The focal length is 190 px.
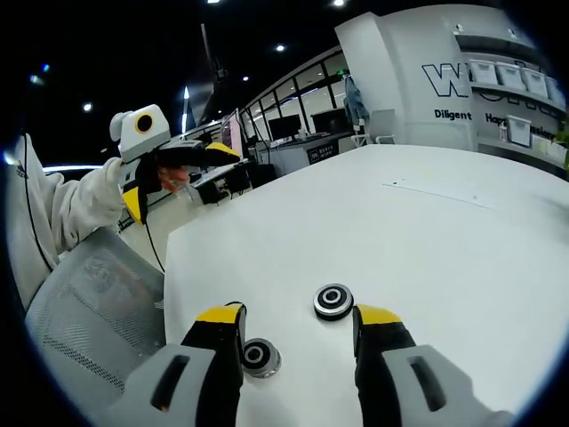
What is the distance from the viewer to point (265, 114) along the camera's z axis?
4.87 meters

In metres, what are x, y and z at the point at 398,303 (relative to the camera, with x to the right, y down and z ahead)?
(0.115, 0.093, 0.167)

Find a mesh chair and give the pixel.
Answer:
[98, 302]

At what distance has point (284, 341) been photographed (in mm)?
169

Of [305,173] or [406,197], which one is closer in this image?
[406,197]

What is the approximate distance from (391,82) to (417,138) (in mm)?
1542

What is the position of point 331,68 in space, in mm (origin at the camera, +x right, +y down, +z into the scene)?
(776, -3048, 2858)

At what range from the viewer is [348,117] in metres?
2.29

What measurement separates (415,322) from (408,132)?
1164 mm

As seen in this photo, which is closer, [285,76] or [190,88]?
[190,88]

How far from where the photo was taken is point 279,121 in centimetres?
253.3

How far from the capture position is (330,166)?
29.96 inches

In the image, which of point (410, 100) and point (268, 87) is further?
point (268, 87)

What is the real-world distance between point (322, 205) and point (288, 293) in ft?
0.83

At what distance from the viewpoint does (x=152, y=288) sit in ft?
0.93

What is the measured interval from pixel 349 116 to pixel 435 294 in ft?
8.64

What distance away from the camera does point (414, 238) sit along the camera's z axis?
0.25 meters

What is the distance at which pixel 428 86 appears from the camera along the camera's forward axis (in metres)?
1.38
